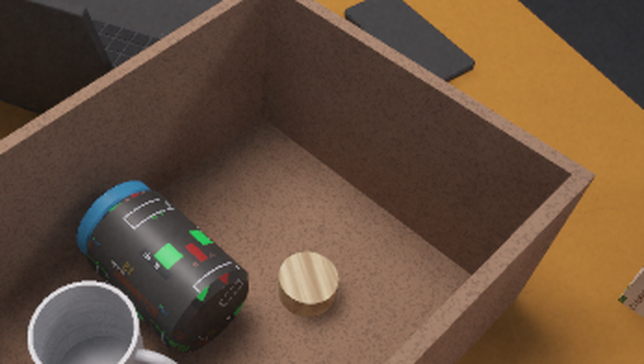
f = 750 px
How far does the phone at pixel (409, 34) lie from the point of view of this shot? Reply in plain English. -> Relative to the camera, the phone at pixel (409, 34) sits at a depth of 33.1 inches.
How far does the jar at pixel (162, 266) lie from the point of view of this shot? Reply in plain English. -> Relative to the camera, the jar at pixel (162, 266) sits at a depth of 21.5 inches.
How far does pixel (108, 45) lie from the point of view of this shot? Reply in plain English. -> Relative to the camera, pixel (108, 45) sits at a depth of 30.9 inches.
How far does pixel (425, 162) lie from the point of view of this shot? Reply in plain English. -> Relative to the camera, pixel (425, 162) sits at a depth of 24.5 inches.
How far does pixel (221, 288) lie from the point of view of this shot? Reply in plain English. -> Relative to the camera, pixel (221, 288) sits at a depth of 21.5 inches.
How far does pixel (342, 227) lie from the point of view of this shot? Reply in plain English. -> Relative to the camera, pixel (342, 227) sits at a depth of 27.0 inches.
